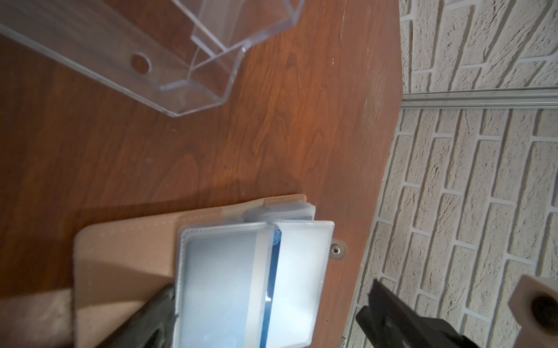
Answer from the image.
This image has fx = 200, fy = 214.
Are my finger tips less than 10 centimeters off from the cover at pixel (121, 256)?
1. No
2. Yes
2. Yes
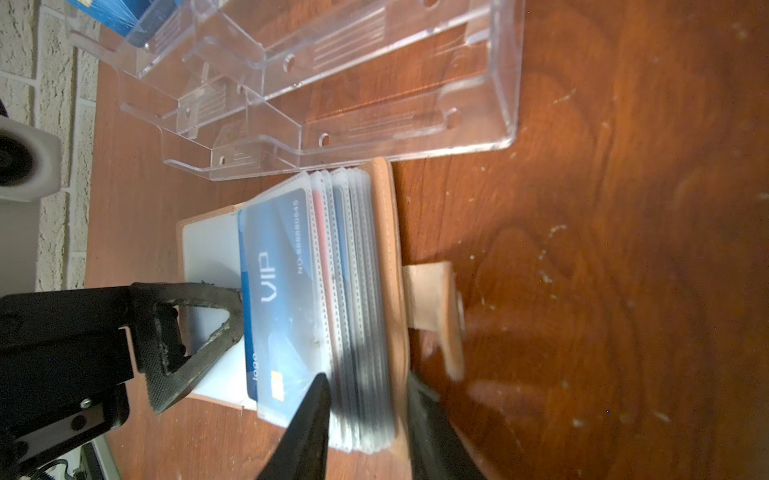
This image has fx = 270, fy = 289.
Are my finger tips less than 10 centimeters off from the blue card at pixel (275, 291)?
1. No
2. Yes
2. Yes
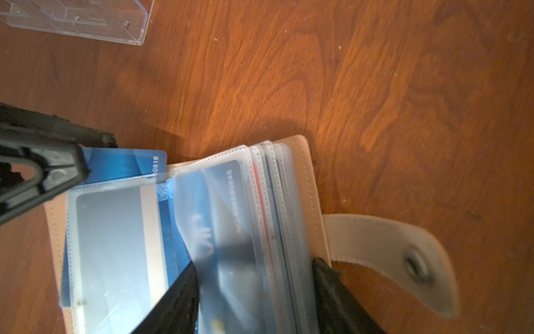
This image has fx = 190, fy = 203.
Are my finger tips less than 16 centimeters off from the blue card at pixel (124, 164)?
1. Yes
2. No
1. Yes
